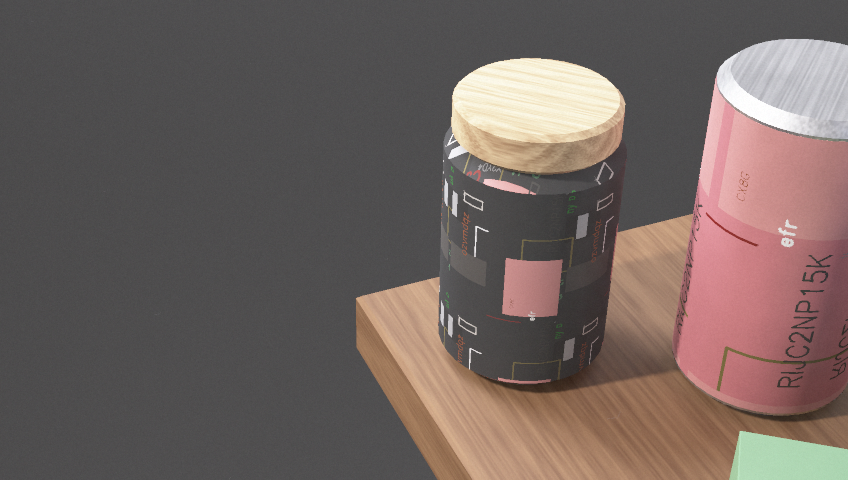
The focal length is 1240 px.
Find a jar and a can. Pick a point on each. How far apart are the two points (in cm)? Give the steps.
Jar: pixel (529, 218), depth ≈ 41.4 cm
Can: pixel (771, 234), depth ≈ 40.6 cm
Gap across the image ≈ 7.8 cm
Depth gap = 41.4 - 40.6 = 0.8 cm
Total distance = √(gap across the image² + depth gap²) = √(7.8² + 0.8²) = 7.8 cm
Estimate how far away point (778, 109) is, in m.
0.387
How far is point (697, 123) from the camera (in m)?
1.951
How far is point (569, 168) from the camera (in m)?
0.407
